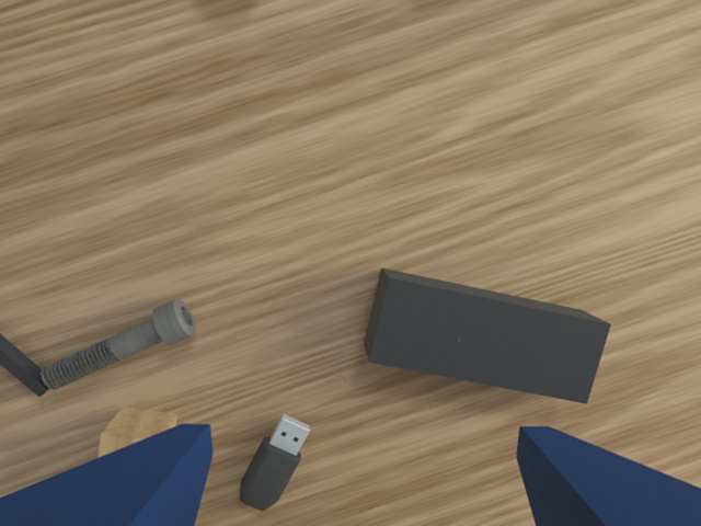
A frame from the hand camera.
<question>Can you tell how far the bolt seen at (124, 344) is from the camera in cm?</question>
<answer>19.5</answer>
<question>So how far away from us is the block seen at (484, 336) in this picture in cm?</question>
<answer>19.6</answer>
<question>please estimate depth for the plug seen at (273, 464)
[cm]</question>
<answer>21.0</answer>
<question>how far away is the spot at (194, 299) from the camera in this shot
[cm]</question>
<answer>20.7</answer>
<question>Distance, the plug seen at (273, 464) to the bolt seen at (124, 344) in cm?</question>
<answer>7.3</answer>
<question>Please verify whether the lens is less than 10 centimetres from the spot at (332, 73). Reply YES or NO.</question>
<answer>NO</answer>
